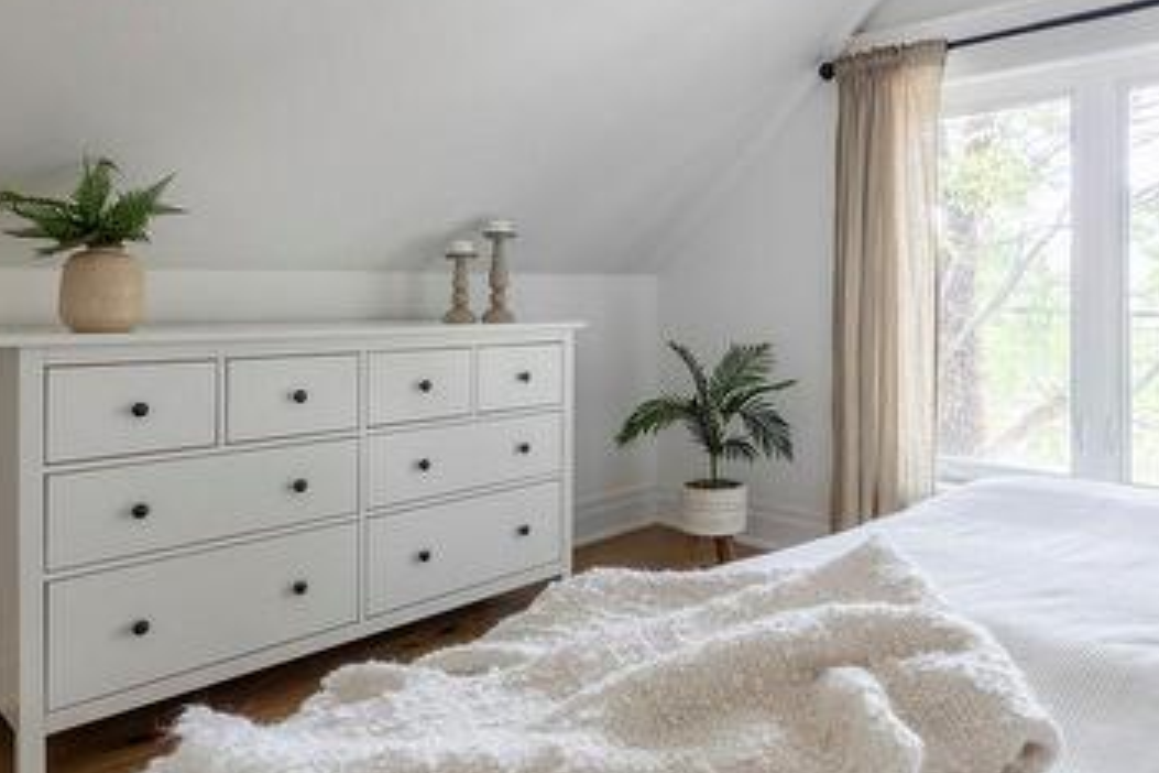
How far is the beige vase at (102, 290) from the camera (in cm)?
209.6
